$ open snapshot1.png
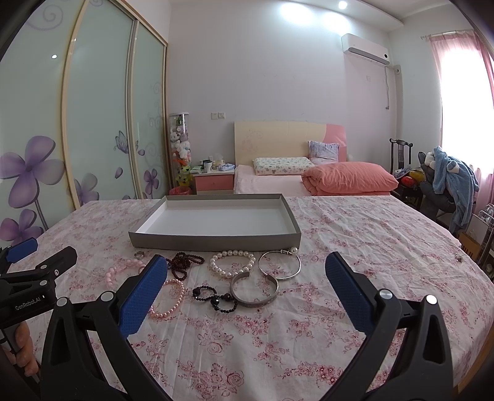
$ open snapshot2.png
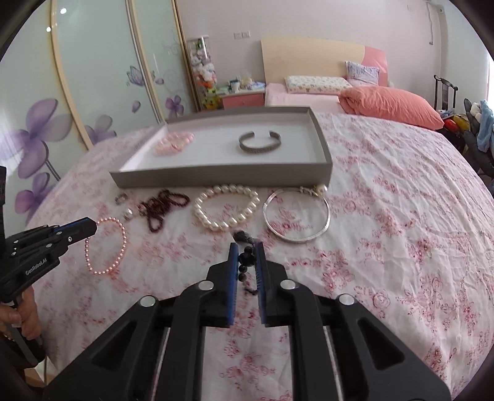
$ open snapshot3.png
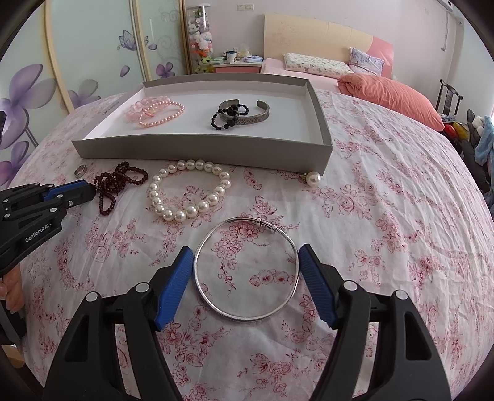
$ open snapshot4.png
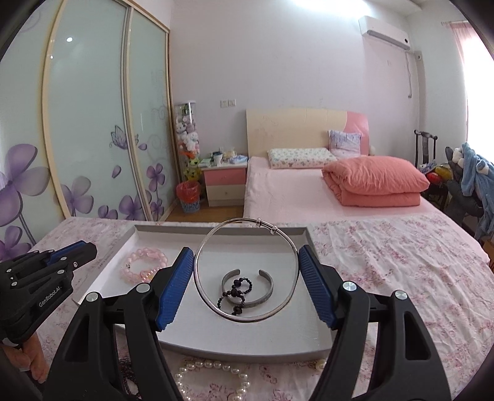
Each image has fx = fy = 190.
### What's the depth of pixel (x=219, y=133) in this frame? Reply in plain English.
Approximately 2.08 metres.

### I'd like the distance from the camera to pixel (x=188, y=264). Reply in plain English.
It's about 0.10 metres away.

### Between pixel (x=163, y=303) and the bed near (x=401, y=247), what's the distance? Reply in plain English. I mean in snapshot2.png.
My estimate is 0.20 metres.

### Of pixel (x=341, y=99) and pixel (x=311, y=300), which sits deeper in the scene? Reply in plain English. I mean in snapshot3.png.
Pixel (x=341, y=99) is the more distant one.

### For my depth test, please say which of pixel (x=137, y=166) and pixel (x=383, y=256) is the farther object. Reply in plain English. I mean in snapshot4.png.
I'd go with pixel (x=137, y=166).

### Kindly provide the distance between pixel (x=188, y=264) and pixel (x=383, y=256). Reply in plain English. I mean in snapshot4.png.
I get 0.31 metres.

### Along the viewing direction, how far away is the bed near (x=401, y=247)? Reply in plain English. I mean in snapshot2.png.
0.14 metres, roughly.

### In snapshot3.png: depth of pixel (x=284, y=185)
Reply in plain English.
Approximately 0.16 metres.

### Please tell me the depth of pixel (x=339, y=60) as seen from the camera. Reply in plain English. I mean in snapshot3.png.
1.43 metres, roughly.

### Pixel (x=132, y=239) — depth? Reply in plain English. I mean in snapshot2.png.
The camera is 0.19 metres from pixel (x=132, y=239).

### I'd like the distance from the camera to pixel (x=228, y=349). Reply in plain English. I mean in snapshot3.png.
About 0.08 metres from the camera.

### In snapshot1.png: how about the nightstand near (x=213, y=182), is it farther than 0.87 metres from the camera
yes

